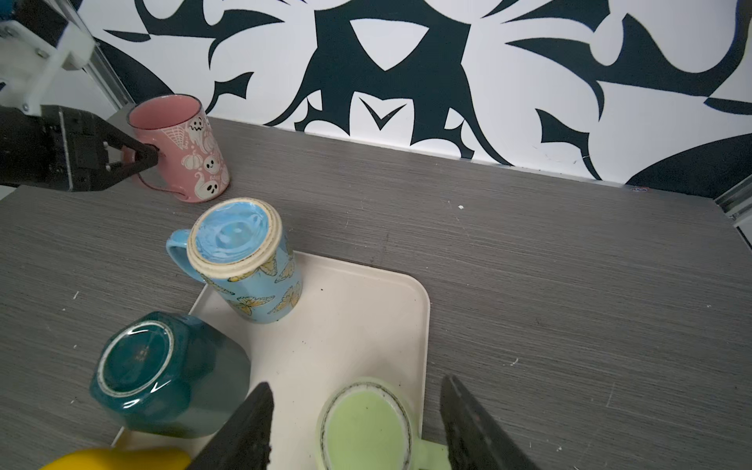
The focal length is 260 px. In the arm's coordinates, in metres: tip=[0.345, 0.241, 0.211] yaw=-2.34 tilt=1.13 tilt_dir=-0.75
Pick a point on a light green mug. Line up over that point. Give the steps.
Light green mug: pixel (366, 434)
Where the gripper would land: (364, 418)
Offset right in the picture ≈ 0.001 m
Offset up in the picture ≈ -0.009 m
Picture right, in the arm's axes = (cos(yaw), sin(yaw)) = (cos(-2.34), sin(-2.34)) = (-0.696, -0.718)
Picture up, in the arm's axes = (-sin(yaw), cos(yaw)) = (0.718, -0.696)
Move = offset right × picture right + offset up × picture up = 0.001 × (-0.696, -0.718) + (-0.009) × (0.718, -0.696) = (-0.007, 0.006) m
New position = tip + move = (0.345, 0.241) + (-0.007, 0.006) = (0.338, 0.247) m
Distance to move = √((-0.007)² + 0.006²) = 0.009 m
Lined up already (within 0.02 m)? 0.009 < 0.02, so yes
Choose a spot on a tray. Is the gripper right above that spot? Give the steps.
Tray: pixel (353, 330)
Where the gripper would land: (364, 418)
Offset right in the picture ≈ -0.013 m
Offset up in the picture ≈ 0.089 m
Picture right, in the arm's axes = (cos(yaw), sin(yaw)) = (cos(-2.34), sin(-2.34)) = (-0.696, -0.718)
Picture up, in the arm's axes = (-sin(yaw), cos(yaw)) = (0.718, -0.696)
Move = offset right × picture right + offset up × picture up = -0.013 × (-0.696, -0.718) + 0.089 × (0.718, -0.696) = (0.073, -0.053) m
New position = tip + move = (0.345, 0.241) + (0.073, -0.053) = (0.418, 0.188) m
Distance to move = √(0.073² + (-0.053)²) = 0.090 m
Lined up (within 0.02 m)? 0.090 ≥ 0.02, so no
